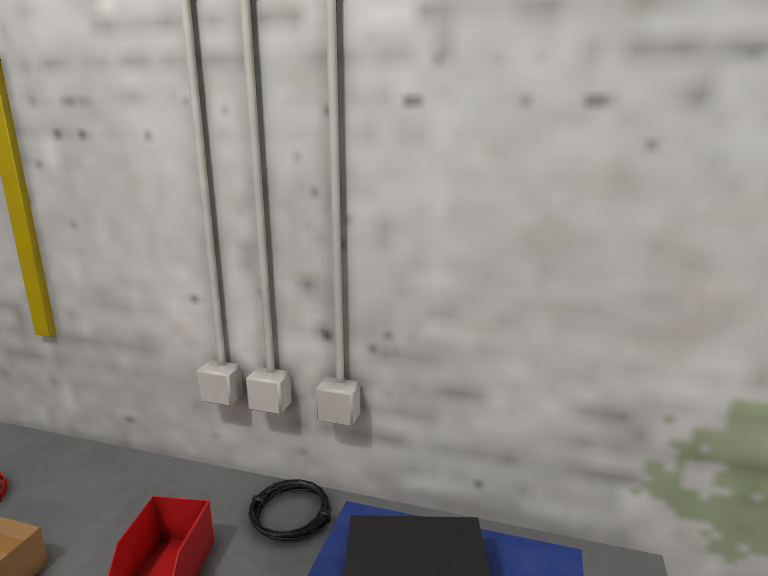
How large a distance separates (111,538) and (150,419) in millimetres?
442

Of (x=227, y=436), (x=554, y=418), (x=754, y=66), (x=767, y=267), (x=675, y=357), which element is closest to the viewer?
(x=754, y=66)

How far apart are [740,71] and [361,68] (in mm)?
727

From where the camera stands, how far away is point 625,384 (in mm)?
1208

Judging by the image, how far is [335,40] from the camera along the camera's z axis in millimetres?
1135

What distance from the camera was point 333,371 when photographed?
141.6 cm

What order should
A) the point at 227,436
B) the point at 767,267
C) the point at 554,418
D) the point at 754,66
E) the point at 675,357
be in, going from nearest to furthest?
the point at 754,66 < the point at 767,267 < the point at 675,357 < the point at 554,418 < the point at 227,436

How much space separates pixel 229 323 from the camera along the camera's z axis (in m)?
1.462

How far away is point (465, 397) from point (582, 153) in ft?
2.066

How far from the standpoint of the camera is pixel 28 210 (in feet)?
5.006

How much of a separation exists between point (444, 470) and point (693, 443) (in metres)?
0.591

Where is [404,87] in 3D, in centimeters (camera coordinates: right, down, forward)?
(4.4, -43.0, 114.7)

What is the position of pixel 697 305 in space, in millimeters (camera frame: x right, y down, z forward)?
(653, 36, 1116)

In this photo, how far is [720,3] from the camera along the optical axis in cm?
95.3

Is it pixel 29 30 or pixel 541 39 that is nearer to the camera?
pixel 541 39

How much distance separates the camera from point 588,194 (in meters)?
1.109

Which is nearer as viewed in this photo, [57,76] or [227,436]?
[57,76]

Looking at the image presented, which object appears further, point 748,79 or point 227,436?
point 227,436

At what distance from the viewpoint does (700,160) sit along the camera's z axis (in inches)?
40.75

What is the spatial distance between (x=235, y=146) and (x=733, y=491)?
140.8 cm

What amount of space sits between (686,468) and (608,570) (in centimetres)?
29.2

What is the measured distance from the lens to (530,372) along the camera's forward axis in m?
1.263

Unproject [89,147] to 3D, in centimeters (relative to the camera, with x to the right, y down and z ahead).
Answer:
(-77.9, -37.2, 141.7)
